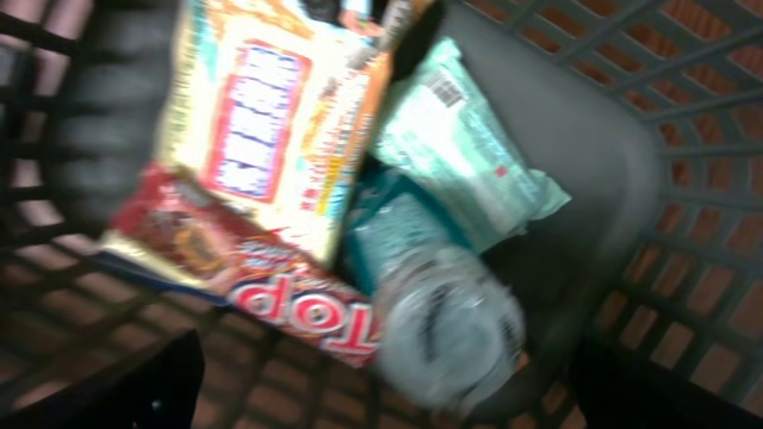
How far should the end effector advance along its axis to be level with the black barcode at (x=446, y=89)?
~16.3 cm
What's the left-right and up-down distance between where the gripper is pointing and the black barcode at (x=446, y=89)?
right: 3.7 cm / up: 3.9 cm
In the wrist camera image, what side-to-side and up-down translation aligns the tool tip with the pale green packet?
right: 3.5 cm / up: 1.1 cm
how far forward must the claw go to be level with the pale green packet
~15.1 cm
